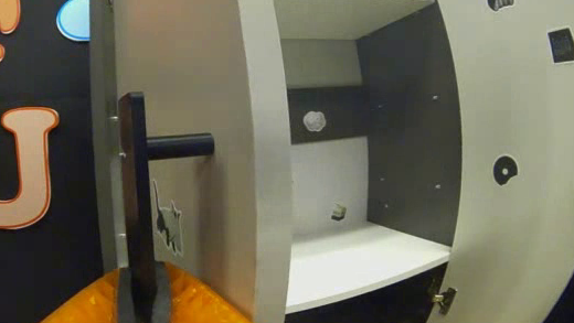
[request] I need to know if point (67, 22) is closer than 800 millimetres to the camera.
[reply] Yes.
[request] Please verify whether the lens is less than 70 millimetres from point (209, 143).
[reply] No.
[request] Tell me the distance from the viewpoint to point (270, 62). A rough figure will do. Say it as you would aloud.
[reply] Ninety-seven millimetres.
